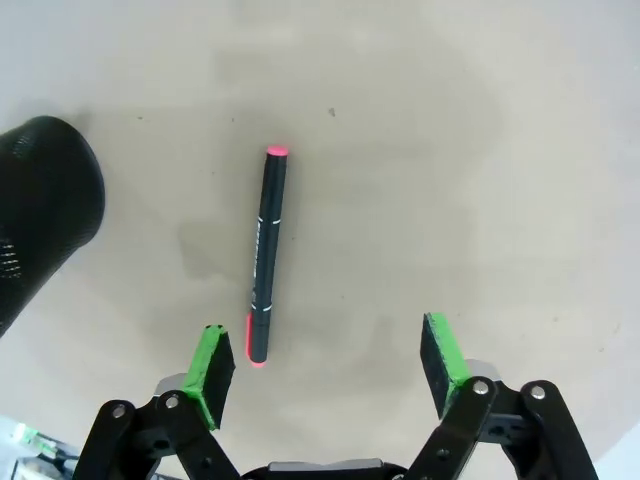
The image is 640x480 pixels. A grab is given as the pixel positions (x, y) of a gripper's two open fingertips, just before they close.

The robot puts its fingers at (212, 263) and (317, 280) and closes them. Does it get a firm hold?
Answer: Yes

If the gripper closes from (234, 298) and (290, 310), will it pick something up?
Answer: Yes

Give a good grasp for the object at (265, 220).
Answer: [[232, 264], [296, 274]]

